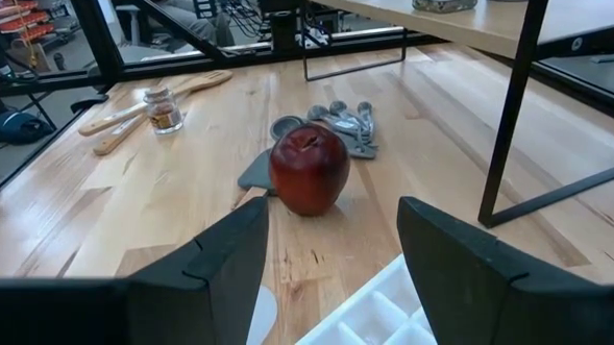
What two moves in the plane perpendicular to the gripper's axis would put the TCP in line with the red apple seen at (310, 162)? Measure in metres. left: 0.007 m / down: 0.038 m
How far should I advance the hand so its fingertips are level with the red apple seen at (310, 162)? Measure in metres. approximately 0.146 m
